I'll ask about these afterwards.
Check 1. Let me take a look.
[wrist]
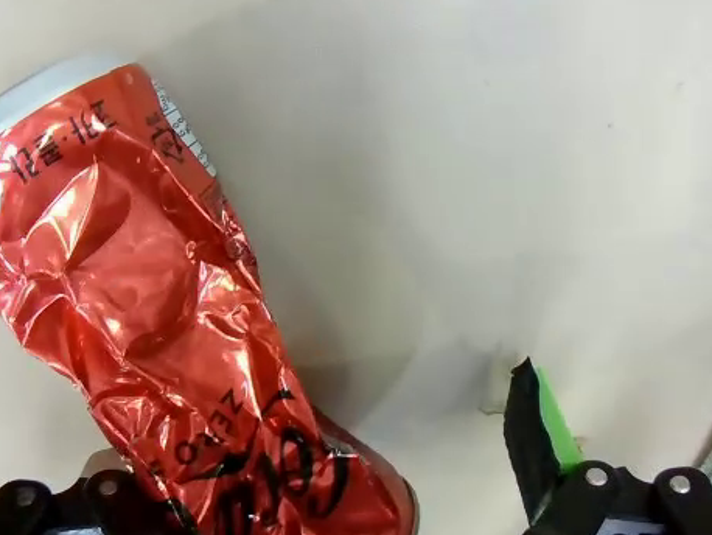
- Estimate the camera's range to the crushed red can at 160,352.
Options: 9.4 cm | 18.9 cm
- 9.4 cm
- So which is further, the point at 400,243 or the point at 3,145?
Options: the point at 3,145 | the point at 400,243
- the point at 400,243
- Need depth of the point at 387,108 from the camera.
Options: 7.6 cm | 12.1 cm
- 12.1 cm
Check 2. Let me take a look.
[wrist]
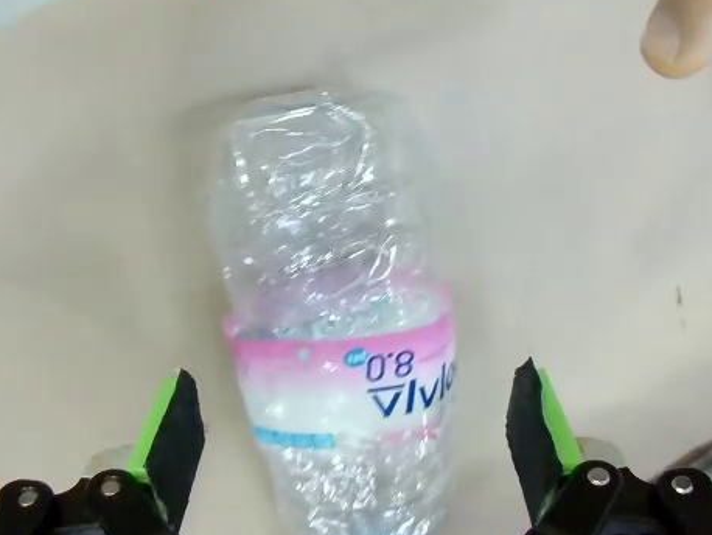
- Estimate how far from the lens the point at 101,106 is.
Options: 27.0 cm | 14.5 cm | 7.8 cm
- 14.5 cm
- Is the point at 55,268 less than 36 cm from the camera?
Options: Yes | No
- Yes
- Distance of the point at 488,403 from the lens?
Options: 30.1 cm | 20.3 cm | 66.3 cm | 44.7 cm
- 20.3 cm
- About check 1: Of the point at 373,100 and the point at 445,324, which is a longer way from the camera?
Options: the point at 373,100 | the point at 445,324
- the point at 445,324
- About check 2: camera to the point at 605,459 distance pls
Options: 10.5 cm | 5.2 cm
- 10.5 cm
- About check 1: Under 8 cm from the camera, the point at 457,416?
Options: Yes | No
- No
